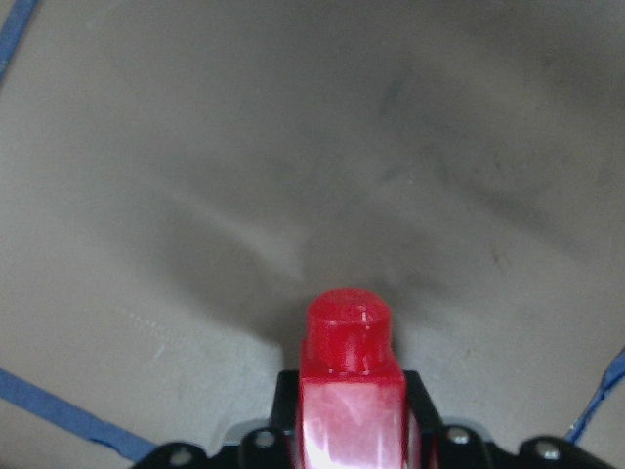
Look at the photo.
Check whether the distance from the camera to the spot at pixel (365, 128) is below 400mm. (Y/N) Y
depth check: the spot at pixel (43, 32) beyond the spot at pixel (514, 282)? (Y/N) N
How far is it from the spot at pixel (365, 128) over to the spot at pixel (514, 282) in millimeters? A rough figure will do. 77mm
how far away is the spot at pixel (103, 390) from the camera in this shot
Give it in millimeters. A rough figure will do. 160mm
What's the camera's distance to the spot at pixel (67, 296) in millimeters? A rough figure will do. 154mm
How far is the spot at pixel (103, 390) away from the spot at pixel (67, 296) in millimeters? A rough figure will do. 36mm
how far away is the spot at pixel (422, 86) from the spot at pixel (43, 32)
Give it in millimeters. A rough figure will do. 122mm
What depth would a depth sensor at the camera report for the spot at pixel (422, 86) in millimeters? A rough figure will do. 151mm
